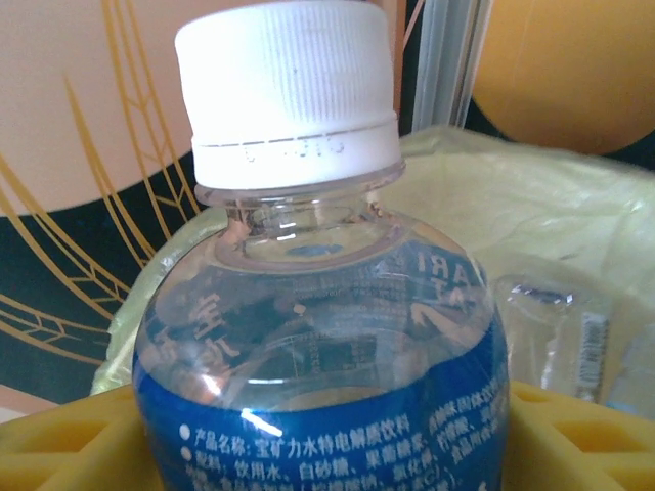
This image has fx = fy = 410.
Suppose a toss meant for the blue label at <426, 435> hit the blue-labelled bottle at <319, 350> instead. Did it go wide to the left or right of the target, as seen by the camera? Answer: left
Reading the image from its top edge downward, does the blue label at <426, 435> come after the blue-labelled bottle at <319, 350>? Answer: yes
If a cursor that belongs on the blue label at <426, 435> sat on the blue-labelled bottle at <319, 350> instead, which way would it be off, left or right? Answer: left
